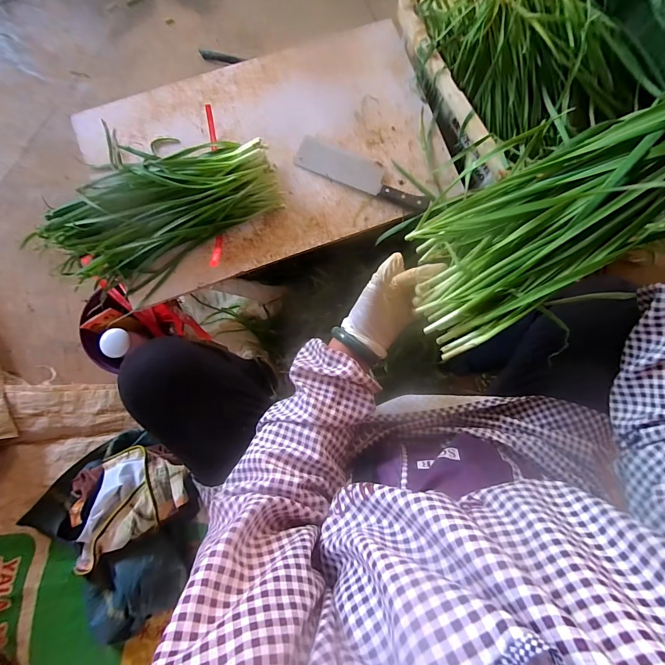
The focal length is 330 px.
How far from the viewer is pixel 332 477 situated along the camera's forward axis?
363 millimetres

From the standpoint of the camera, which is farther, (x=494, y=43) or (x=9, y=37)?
(x=9, y=37)

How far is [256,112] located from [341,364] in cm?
57.6

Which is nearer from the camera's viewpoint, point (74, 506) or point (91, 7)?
point (74, 506)

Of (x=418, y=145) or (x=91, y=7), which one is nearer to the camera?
(x=418, y=145)

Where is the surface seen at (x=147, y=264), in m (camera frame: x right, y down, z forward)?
(-0.340, -0.126, 0.613)

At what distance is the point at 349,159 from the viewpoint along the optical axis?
0.66m

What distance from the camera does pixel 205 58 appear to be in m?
1.04

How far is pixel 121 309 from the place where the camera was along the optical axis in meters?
0.76

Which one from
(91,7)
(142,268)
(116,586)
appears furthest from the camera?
(91,7)

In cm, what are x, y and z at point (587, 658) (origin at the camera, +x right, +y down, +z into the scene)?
(11.3, 14.4, 14.7)

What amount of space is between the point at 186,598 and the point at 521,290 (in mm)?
381

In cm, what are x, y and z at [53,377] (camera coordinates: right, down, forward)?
(-76.6, 12.3, 91.4)

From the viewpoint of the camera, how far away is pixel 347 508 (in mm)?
311

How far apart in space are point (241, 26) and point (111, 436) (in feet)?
4.24

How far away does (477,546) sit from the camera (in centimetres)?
20.6

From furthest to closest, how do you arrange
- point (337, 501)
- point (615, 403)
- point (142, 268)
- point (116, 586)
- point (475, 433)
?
point (116, 586) → point (142, 268) → point (475, 433) → point (615, 403) → point (337, 501)

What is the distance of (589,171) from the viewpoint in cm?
30.8

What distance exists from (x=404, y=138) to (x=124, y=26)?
107.0 centimetres

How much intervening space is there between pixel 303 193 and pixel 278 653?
25.33 inches

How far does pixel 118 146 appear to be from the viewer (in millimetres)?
652

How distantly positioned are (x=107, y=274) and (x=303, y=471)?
1.751 feet

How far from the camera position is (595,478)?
0.44m
